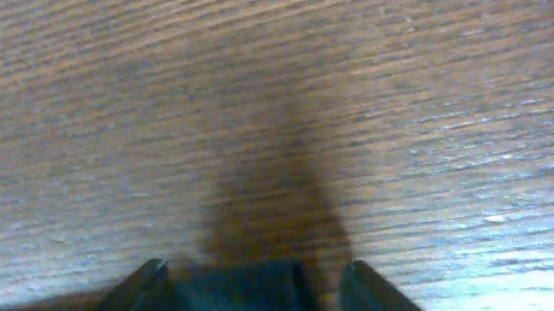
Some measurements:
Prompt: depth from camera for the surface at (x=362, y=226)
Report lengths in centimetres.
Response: Its depth is about 9.9 cm.

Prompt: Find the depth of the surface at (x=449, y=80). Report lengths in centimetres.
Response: The camera is 9.3 cm from the surface at (x=449, y=80).

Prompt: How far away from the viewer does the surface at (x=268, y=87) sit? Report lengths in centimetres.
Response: Roughly 9.9 cm.

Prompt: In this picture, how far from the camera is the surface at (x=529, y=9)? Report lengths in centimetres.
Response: Somewhere near 8.9 cm.

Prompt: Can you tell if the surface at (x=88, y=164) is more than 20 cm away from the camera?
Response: Nope

